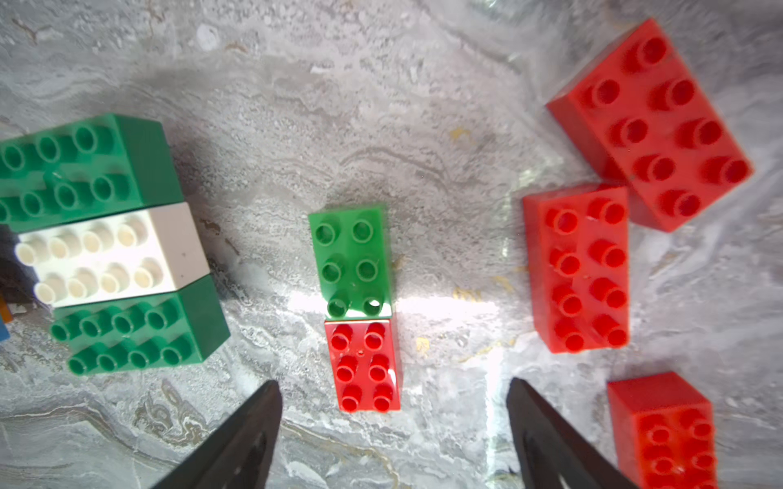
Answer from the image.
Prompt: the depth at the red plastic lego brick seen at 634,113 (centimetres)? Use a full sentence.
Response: From where the picture was taken, the red plastic lego brick seen at 634,113 is about 9.6 centimeters away.

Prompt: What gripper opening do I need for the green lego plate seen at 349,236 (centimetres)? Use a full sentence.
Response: Edge to edge, the green lego plate seen at 349,236 spans 3.1 centimeters.

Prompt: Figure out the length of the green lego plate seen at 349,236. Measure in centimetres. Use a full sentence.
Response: End to end, the green lego plate seen at 349,236 spans about 4.7 centimeters.

